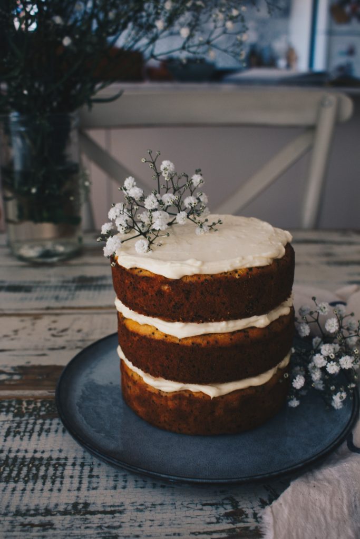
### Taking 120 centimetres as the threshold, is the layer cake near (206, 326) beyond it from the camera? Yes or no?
no

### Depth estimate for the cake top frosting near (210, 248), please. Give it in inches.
25.5 inches

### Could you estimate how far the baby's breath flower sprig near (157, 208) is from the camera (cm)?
67.8 centimetres

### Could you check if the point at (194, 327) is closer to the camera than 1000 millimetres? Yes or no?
yes

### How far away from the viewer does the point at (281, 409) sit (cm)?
68.5 centimetres

